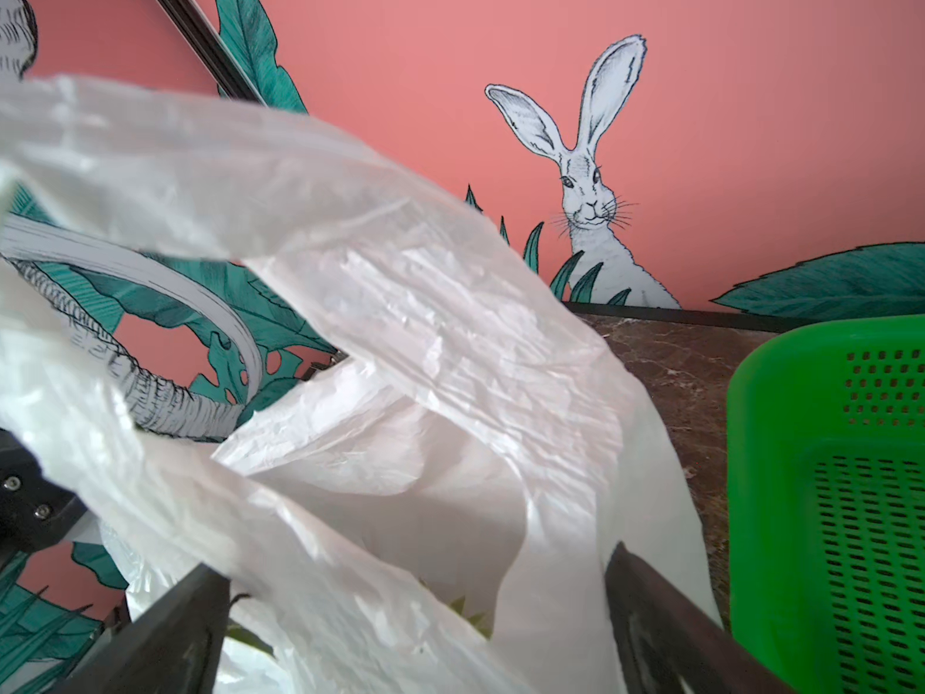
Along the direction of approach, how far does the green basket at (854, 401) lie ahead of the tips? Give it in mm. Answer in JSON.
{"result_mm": 192}
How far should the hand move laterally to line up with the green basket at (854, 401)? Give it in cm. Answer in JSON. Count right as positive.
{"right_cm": 33.3}
